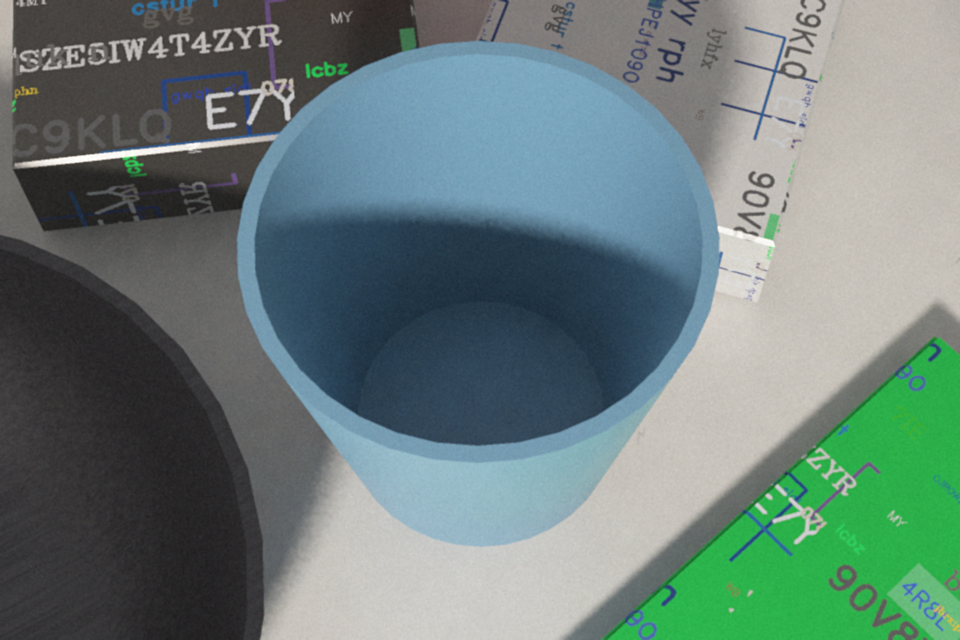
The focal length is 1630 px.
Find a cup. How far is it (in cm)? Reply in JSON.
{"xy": [478, 278], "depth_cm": 35.6}
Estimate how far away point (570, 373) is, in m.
0.355
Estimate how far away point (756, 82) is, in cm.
36.1
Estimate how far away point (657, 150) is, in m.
0.296
